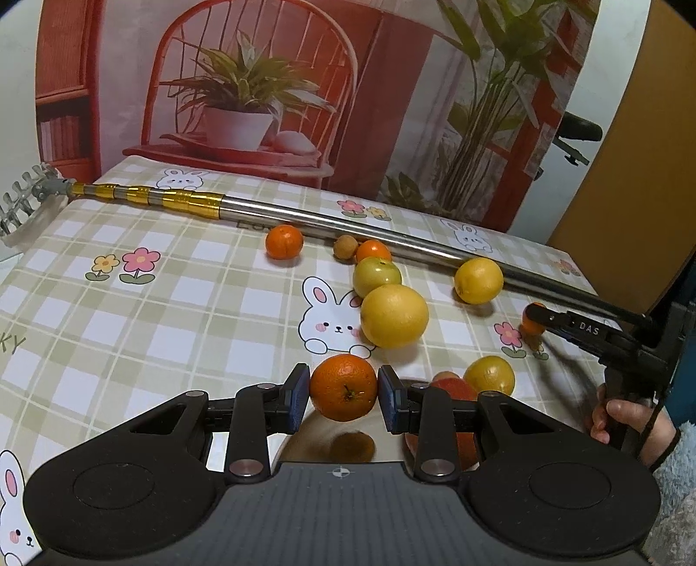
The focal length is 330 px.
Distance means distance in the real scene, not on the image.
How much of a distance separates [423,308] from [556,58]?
73.2cm

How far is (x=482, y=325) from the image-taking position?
34.6cm

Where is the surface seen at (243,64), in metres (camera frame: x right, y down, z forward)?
(-0.186, -0.431, 0.479)

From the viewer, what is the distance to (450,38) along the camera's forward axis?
468 millimetres

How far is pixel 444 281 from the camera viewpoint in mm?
390

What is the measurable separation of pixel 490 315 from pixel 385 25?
54.6cm

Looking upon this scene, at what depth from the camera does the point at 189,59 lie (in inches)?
17.62

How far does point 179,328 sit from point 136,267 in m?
0.09

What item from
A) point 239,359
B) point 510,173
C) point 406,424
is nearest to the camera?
point 406,424

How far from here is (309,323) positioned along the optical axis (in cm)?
28.5

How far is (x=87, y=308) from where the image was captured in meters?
0.22

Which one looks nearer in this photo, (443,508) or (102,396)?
(443,508)

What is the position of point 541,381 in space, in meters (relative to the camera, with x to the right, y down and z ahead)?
(0.223, 0.099, 0.303)

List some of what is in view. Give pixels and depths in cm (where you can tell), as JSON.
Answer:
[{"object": "small yellow citrus", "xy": [490, 375], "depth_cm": 23.8}, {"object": "big yellow grapefruit", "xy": [394, 316], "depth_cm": 25.5}, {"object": "brown round fruit", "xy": [346, 247], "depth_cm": 35.5}, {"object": "red fruit", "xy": [455, 388]}, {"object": "dark stem scar", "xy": [349, 394], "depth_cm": 13.5}, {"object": "green-yellow apple", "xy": [376, 275], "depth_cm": 29.8}]

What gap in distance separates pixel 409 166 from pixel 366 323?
0.53 meters

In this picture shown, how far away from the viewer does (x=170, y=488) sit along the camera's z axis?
0.05 metres

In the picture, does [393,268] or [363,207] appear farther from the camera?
[363,207]

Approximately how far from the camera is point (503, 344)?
0.33 m
